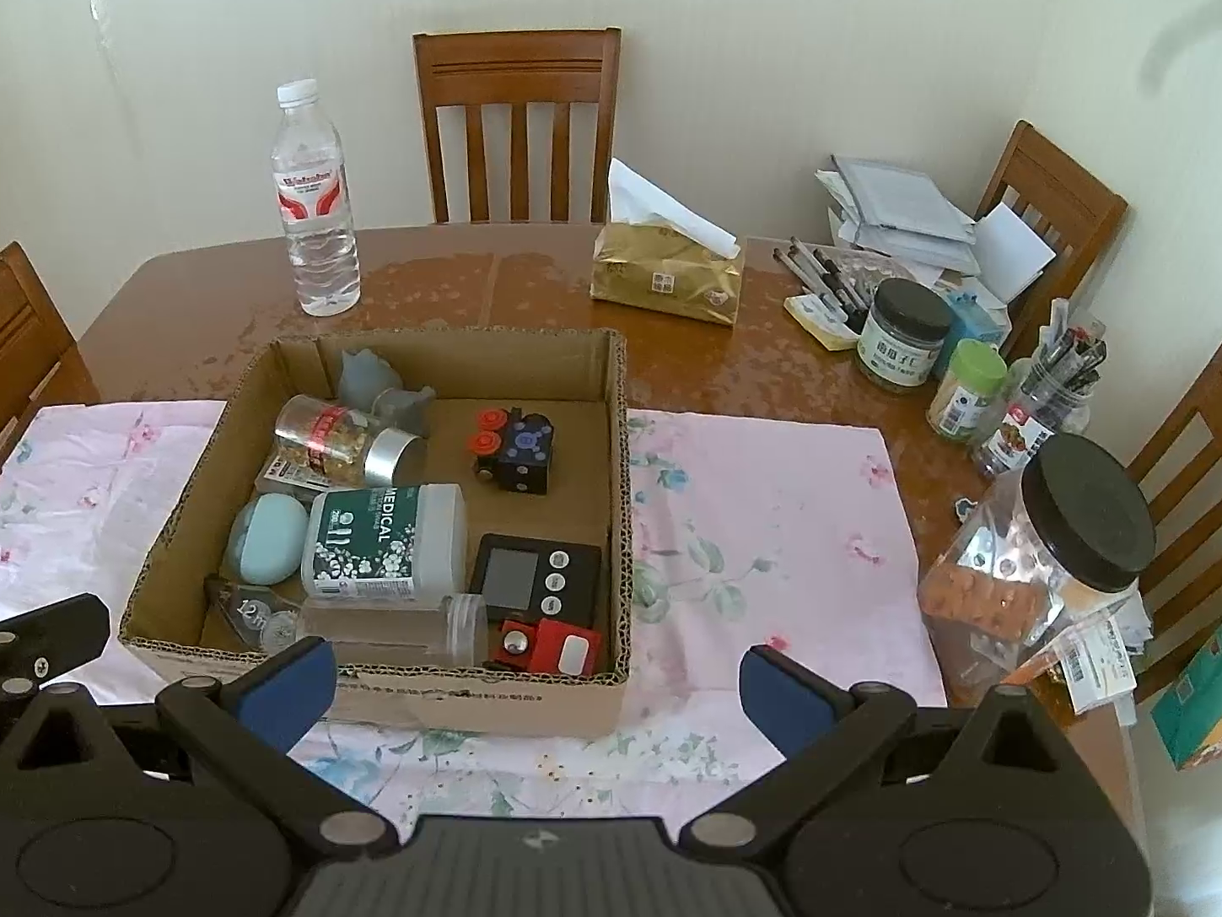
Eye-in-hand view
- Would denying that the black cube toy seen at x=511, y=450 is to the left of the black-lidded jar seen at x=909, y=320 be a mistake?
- Yes.
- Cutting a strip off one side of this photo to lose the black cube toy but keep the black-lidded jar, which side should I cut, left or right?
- Left.
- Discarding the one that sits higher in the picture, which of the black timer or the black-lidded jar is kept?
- The black timer.
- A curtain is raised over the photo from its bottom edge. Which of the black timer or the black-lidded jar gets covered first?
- The black timer.
